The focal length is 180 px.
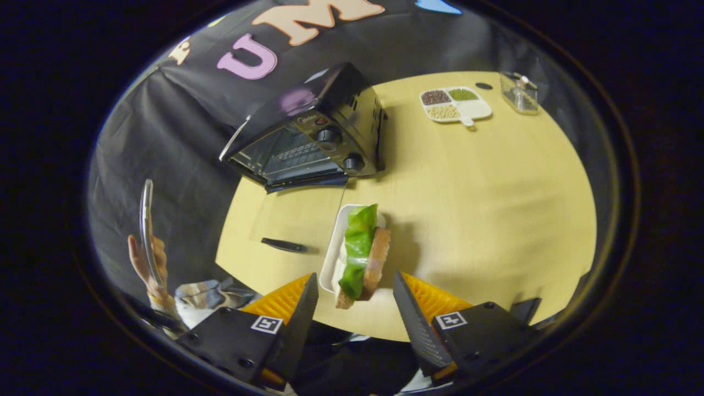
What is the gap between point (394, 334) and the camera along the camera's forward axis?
19.2cm

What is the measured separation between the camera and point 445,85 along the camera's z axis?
1.168 ft

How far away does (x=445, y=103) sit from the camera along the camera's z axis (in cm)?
32.0

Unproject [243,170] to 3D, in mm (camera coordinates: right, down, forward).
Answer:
(-283, -99, 381)

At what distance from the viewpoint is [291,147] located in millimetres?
460

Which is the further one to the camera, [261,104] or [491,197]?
[261,104]

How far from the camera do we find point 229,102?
1.982 ft

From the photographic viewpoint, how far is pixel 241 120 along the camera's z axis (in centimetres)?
75.0

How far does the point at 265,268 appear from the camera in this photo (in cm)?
37.4

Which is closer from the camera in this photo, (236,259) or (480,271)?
(480,271)

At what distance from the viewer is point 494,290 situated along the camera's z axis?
0.159 metres

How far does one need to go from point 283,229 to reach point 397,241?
0.275 meters

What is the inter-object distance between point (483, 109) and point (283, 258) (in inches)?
23.27

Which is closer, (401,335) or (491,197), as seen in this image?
(401,335)

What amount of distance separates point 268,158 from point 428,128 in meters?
0.411

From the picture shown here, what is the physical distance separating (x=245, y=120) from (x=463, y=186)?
3.494 feet

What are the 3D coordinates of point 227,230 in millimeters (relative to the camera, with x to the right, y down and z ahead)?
(-511, 116, 580)
